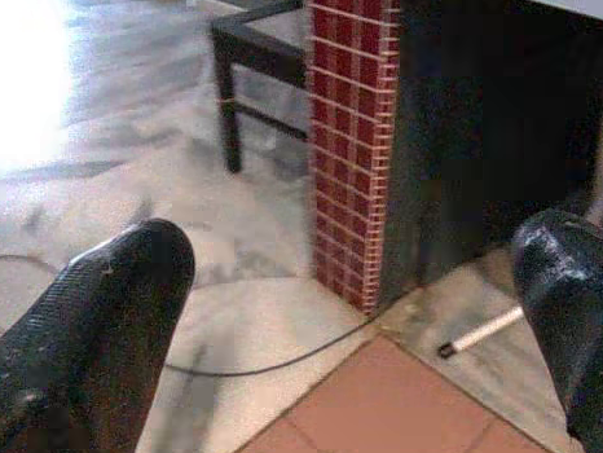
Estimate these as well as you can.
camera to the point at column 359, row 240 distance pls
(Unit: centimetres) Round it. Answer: 93
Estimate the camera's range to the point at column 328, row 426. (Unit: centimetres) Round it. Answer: 86
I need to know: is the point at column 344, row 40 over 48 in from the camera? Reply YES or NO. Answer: NO.
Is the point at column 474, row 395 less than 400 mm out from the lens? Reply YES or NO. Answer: NO.
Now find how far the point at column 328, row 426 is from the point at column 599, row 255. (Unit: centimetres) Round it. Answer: 85
